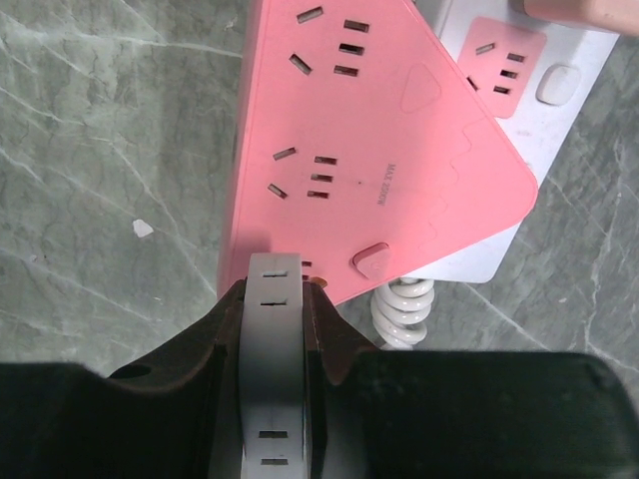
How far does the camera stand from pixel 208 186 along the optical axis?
204mm

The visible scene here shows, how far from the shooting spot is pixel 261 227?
6.04 inches

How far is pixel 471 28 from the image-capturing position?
0.533ft

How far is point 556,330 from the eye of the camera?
0.320m

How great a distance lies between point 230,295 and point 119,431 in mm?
83

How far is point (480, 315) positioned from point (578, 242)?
7.5 centimetres

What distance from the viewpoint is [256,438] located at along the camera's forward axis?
10.9 cm

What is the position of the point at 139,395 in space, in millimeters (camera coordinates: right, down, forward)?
(-19, 17, 46)

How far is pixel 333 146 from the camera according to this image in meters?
0.143

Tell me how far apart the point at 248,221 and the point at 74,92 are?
9.4 cm

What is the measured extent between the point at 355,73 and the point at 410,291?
5.17 inches

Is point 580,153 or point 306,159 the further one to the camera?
point 580,153

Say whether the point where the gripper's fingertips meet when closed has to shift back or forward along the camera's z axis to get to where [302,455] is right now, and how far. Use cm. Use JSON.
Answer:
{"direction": "back", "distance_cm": 3.8}

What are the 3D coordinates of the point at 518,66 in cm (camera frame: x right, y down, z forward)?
(7.9, -6.9, 17.5)

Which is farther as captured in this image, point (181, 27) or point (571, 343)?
point (571, 343)

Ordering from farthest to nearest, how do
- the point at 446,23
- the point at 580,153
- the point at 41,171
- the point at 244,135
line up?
1. the point at 580,153
2. the point at 41,171
3. the point at 446,23
4. the point at 244,135

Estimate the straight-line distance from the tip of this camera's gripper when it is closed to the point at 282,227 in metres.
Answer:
0.023

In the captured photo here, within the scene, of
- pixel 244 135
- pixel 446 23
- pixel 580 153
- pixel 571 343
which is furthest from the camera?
pixel 571 343

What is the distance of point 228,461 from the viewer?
95mm

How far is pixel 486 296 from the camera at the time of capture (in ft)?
0.938

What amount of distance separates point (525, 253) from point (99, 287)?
24.8 centimetres

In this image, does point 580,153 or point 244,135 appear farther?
point 580,153

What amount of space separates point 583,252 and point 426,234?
0.560ft

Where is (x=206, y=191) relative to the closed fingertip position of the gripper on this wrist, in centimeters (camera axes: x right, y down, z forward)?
(-4.1, -4.1, 5.6)

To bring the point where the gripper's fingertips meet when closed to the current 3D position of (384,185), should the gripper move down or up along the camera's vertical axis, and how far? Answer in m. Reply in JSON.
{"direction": "up", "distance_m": 0.037}

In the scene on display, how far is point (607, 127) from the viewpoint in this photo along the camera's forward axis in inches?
9.31

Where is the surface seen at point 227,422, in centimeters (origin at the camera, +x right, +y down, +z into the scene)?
(-2.1, 4.1, 9.6)
